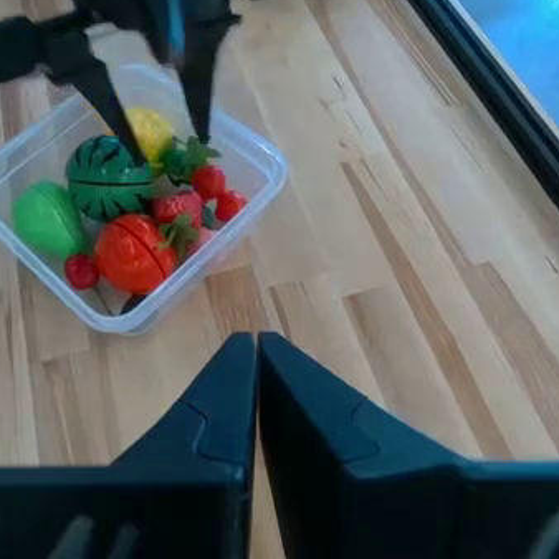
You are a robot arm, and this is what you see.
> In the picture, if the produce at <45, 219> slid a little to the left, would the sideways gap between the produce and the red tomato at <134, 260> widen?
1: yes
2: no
1
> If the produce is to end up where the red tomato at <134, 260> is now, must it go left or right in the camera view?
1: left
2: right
2
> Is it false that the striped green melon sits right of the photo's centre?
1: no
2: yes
2
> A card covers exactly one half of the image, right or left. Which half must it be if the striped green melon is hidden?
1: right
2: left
2
